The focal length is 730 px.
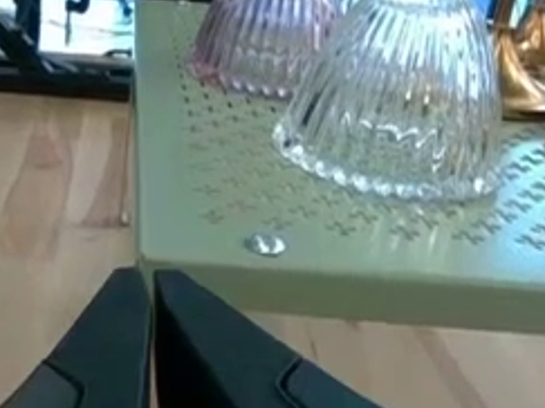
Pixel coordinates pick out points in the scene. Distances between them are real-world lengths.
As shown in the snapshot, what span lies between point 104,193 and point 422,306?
1.318 ft

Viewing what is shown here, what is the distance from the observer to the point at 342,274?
17.2 cm

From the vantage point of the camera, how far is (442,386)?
0.404m

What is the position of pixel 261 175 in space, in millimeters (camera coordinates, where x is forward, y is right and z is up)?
(214, -4, 8)

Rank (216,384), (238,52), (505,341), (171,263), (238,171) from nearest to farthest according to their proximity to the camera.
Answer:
1. (216,384)
2. (171,263)
3. (238,171)
4. (238,52)
5. (505,341)

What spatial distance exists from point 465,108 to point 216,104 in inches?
3.42

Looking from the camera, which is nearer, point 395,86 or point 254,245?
point 254,245

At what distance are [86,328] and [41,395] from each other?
0.017m

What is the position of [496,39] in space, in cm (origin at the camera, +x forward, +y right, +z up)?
(32.4, 8.8, 6.7)

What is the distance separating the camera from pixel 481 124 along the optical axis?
229 mm

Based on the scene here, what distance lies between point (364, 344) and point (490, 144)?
0.702 feet

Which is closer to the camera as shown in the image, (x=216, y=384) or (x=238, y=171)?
(x=216, y=384)

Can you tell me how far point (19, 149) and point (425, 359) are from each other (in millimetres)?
364

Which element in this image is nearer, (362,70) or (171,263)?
(171,263)

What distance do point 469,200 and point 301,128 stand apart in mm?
51

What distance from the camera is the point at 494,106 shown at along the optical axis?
0.765ft

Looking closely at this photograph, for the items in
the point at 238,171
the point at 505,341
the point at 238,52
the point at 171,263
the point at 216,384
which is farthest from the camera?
the point at 505,341

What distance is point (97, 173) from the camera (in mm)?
578

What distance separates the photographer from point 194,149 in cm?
22.7

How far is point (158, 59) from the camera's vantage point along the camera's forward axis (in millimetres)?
316

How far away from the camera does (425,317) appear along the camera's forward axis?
179 millimetres

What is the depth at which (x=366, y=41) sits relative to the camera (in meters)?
0.229

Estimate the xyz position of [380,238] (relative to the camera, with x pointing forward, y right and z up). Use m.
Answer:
(0.190, 0.025, -0.008)
